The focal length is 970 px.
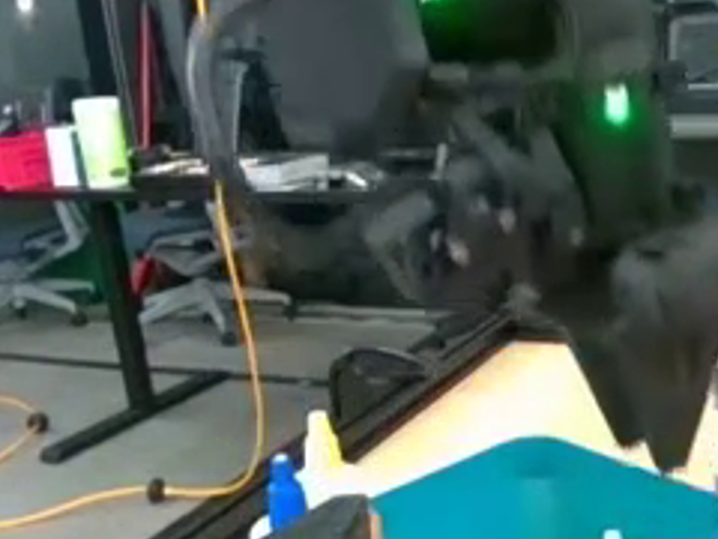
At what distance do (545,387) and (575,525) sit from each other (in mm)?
290

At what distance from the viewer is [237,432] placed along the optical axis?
3.073 m

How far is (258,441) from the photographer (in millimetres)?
2986

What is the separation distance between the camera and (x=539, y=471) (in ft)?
1.421

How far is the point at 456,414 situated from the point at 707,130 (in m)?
0.557

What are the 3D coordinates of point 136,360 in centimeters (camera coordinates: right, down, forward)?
(-71.0, 30.6, 331.6)

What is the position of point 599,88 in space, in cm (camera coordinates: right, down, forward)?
(7.5, -5.6, 29.8)

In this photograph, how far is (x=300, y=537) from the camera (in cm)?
9.1

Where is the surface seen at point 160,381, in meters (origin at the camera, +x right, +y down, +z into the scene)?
(-0.685, 0.404, 3.564)

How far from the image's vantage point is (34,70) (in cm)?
464.3

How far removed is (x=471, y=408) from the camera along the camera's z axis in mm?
684

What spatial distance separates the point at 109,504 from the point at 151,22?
7.666 feet

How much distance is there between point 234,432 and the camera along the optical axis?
3077mm

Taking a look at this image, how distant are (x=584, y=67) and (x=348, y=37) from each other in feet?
0.238

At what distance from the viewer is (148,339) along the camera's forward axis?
155.64 inches

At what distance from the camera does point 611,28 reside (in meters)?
0.297
